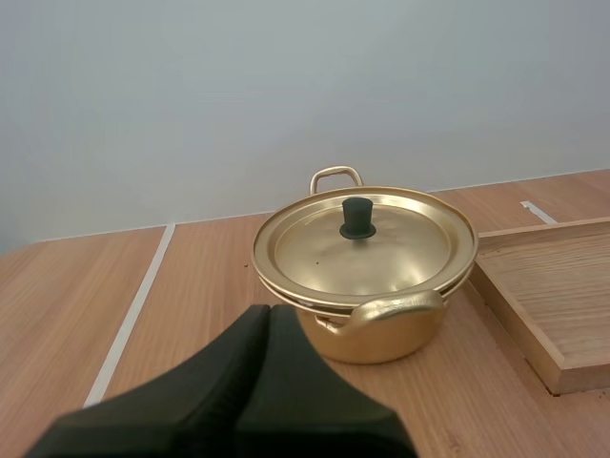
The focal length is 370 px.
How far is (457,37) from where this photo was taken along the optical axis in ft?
1.337

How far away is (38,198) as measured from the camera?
0.454 metres

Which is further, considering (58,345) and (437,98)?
(437,98)

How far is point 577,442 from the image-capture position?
0.212m

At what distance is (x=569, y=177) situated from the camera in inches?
19.76

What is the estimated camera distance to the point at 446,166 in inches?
19.23

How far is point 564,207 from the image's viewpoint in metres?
0.436

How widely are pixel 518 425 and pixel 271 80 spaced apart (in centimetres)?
38.1

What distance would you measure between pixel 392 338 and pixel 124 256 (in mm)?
333

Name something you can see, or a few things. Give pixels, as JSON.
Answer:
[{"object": "loop handle", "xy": [335, 176]}]

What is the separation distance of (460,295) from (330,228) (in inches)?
5.25

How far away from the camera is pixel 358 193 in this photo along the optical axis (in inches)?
13.85

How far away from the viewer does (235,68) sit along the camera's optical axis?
1.315 ft

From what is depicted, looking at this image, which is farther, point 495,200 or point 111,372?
point 495,200

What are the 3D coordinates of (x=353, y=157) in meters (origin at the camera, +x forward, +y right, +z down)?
(0.469, 0.052, -0.089)

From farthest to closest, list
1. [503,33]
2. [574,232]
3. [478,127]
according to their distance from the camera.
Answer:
1. [478,127]
2. [503,33]
3. [574,232]

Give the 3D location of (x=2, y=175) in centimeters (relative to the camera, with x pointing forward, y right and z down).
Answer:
(43.4, -36.6, -6.3)

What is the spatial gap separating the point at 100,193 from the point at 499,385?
46.9 centimetres
